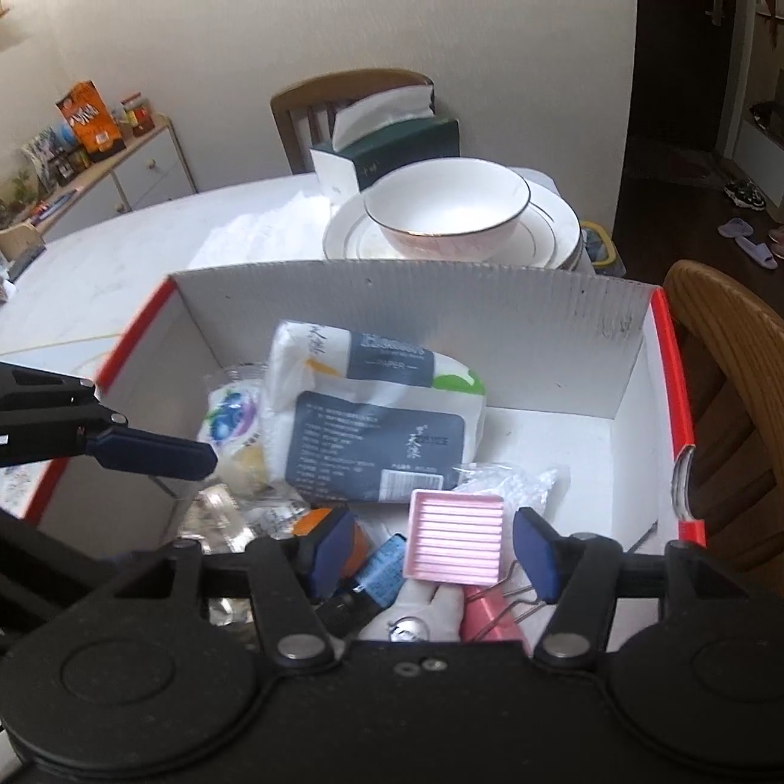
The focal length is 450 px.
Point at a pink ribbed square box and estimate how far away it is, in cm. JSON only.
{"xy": [453, 529], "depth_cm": 20.5}
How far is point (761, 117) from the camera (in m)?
1.584
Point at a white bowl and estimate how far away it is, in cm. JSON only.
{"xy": [439, 208], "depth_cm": 32.2}
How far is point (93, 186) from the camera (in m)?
0.742
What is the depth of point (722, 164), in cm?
202.1
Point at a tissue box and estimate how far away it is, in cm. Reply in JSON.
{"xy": [349, 170], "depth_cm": 39.1}
